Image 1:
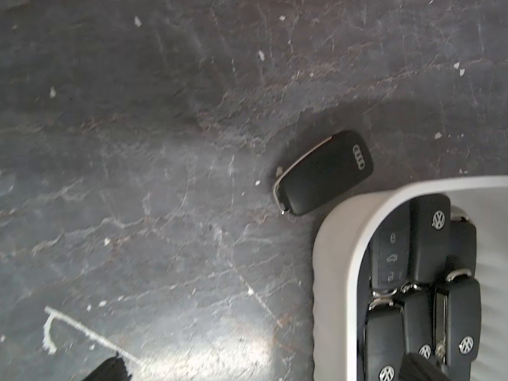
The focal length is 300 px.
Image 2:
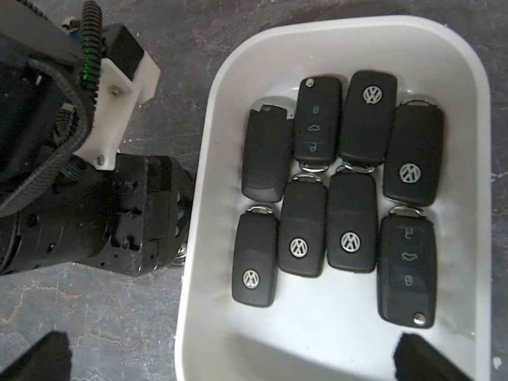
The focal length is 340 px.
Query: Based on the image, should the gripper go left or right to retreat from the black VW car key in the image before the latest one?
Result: left
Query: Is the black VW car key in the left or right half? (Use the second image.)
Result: right
